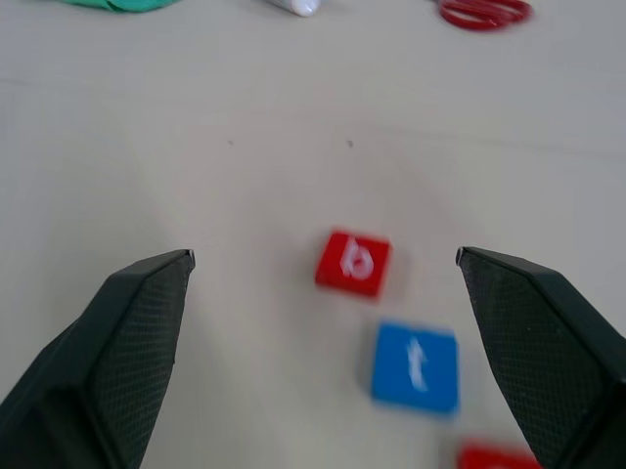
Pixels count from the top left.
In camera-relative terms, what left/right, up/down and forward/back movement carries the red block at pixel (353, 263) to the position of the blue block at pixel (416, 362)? Right: 2.1cm, down: 3.7cm, back: 3.5cm.
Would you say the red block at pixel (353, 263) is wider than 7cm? No.
